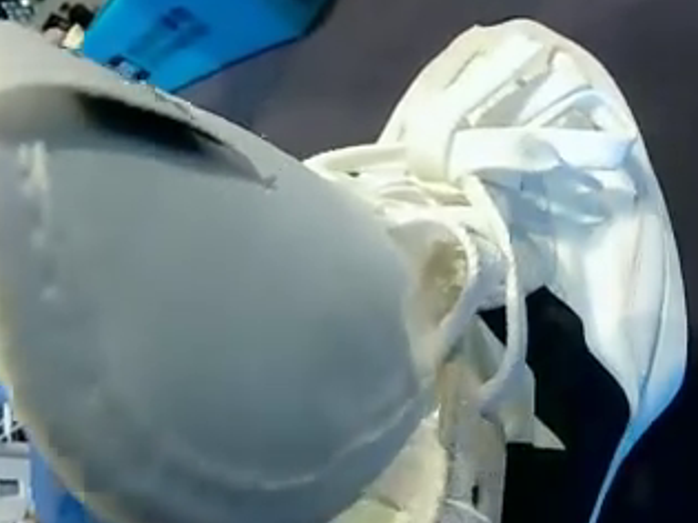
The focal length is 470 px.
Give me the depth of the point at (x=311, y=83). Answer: Roughly 0.313 meters.
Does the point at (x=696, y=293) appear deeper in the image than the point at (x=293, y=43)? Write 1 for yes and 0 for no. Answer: 0
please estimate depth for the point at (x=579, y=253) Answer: Roughly 0.117 meters.
